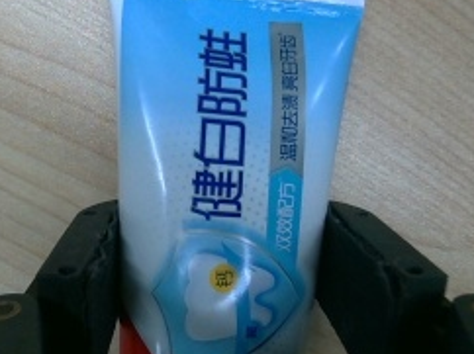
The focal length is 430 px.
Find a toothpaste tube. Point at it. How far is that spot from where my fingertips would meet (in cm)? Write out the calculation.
Where the fingertips would meet: pixel (218, 229), depth ≈ 11.2 cm
Toothpaste tube: pixel (236, 40), depth ≈ 7.7 cm
Forward = object depth − fingertip depth = 7.7 − 11.2 = -3.5 cm
Right of the fingertips ≈ 0.0 cm
Down from the fingertips ≈ -3.7 cm
Distance = √(forward² + right² + down²) = √((-3.5)² + 0.0² + (-3.7)²) = 5.1 cm
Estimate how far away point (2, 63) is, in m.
0.10
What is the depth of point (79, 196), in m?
0.11
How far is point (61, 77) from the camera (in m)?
0.10
